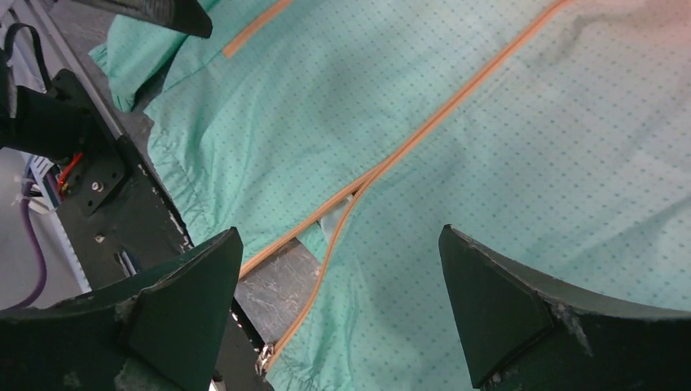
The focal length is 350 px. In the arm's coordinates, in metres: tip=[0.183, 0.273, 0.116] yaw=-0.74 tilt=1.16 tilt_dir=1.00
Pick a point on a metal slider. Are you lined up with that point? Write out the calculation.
Metal slider: pixel (265, 357)
Spot straight below the gripper: (387, 252)
Offset right in the image ≈ -0.102 m
Offset up in the image ≈ -0.074 m
Image right, in the arm's axes = (cos(yaw), sin(yaw)) = (cos(-0.74), sin(-0.74)) = (0.738, -0.674)
Image up, in the arm's axes = (-sin(yaw), cos(yaw)) = (0.674, 0.738)
Move = offset right * image right + offset up * image up = -0.102 * (0.738, -0.674) + (-0.074) * (0.674, 0.738) = (-0.125, 0.014) m
Target = tip + move = (0.183, 0.273) + (-0.125, 0.014) = (0.058, 0.287) m
Length of the move = sqrt((-0.125)^2 + 0.014^2) = 0.126 m
Lined up (within 0.02 m)? 0.126 >= 0.02, so no
